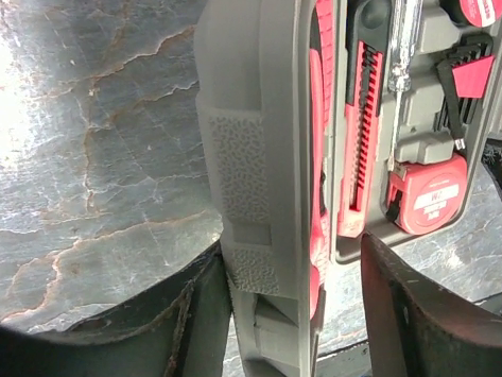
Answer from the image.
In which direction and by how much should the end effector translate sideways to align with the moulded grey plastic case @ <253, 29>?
Left by 0.8cm.
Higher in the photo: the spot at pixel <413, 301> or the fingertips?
The fingertips.
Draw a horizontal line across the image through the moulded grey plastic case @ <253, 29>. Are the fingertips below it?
Yes.
